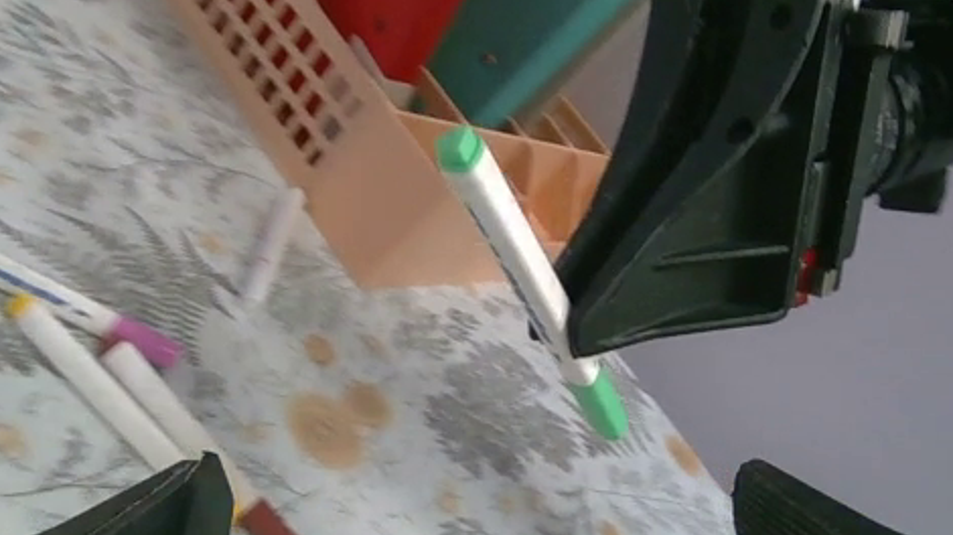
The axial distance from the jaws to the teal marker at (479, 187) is 8.1 cm.
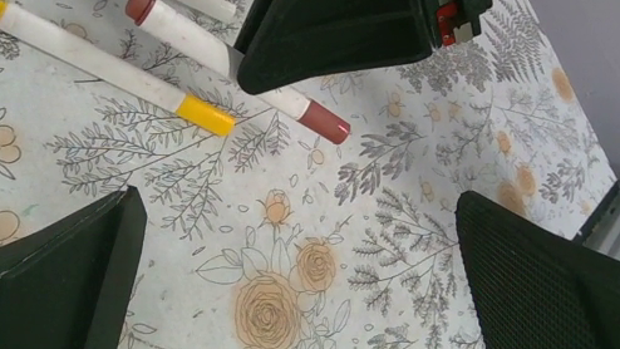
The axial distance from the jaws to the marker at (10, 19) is 9.9 cm.
